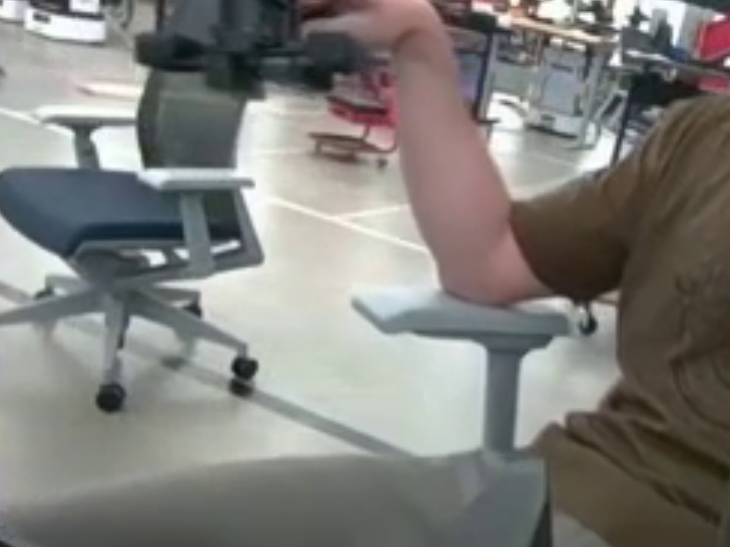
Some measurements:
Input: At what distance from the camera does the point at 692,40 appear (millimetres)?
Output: 3190 millimetres
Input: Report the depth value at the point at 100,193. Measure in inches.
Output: 99.1 inches
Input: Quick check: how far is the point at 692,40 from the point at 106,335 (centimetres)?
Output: 206.2 centimetres
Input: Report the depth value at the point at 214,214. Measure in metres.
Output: 2.469 metres
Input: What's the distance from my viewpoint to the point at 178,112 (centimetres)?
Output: 255.3 centimetres
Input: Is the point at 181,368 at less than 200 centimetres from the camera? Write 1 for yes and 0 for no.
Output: 0
